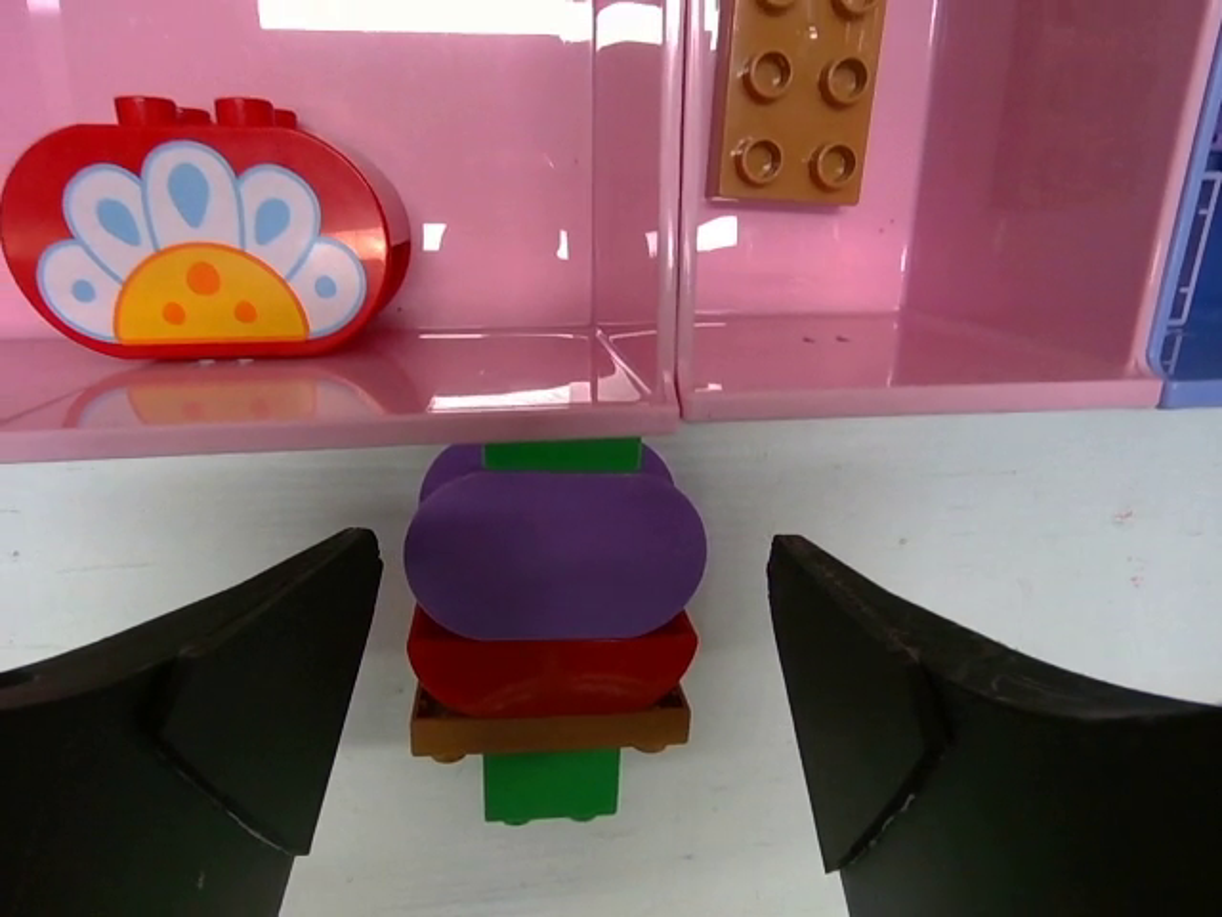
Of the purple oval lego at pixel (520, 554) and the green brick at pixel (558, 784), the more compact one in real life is the green brick.
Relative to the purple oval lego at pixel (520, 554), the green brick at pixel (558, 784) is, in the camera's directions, 7 millimetres to the right, 56 millimetres down and 20 millimetres forward.
